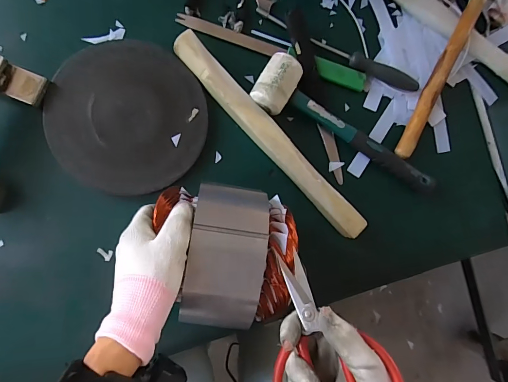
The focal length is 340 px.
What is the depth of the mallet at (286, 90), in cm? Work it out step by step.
Opposite edges: (273, 55), (428, 191)
True size ≈ 27.3 cm
Apparent size = √((428 - 273)² + (191 - 55)²) = 206 px
Depth = focal length × true size / apparent size = 340 × 27.3 / 206 = 45.1 cm
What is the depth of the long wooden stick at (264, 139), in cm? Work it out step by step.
Opposite edges: (176, 37), (358, 235)
True size ≈ 34.9 cm
Apparent size = √((358 - 176)² + (235 - 37)²) = 269 px
Depth = focal length × true size / apparent size = 340 × 34.9 / 269 = 44.1 cm
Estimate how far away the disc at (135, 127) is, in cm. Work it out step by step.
Opposite edges: (42, 117), (208, 117)
True size ≈ 21.1 cm
Apparent size = 208 - 42 = 166 px
Depth = focal length × true size / apparent size = 340 × 21.1 / 166 = 43.2 cm
